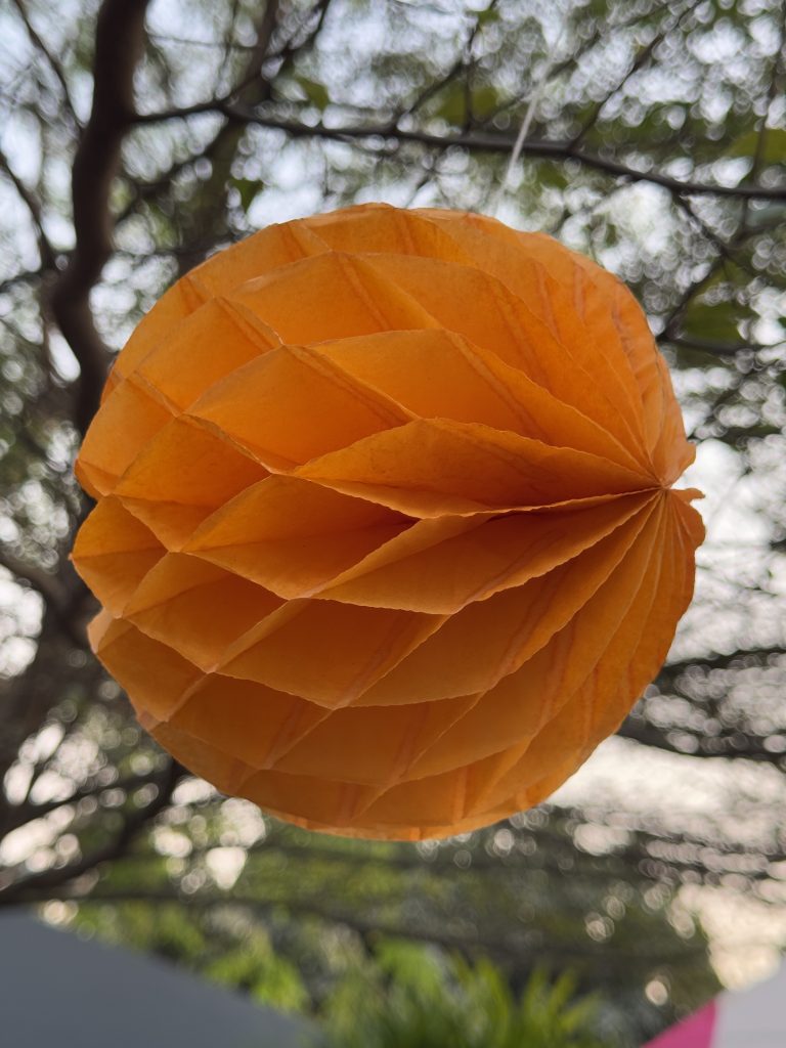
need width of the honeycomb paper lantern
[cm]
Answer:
19.5
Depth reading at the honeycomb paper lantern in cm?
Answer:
46.0
